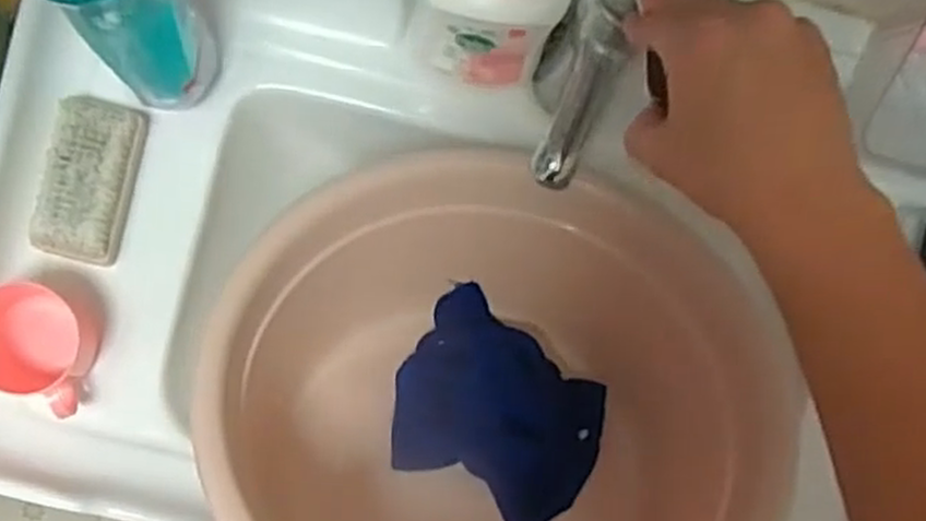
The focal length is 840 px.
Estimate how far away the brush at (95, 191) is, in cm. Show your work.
Opposite edges: (107, 100), (68, 260)
Real span across the line of sight ~ 12.3 cm
Apparent span = sqrt((107 - 68)**2 + (260 - 100)**2) = 165 px
Distance from the camera = focal length * real span / apparent span = 840 * 12.3 / 165 = 62.6 cm
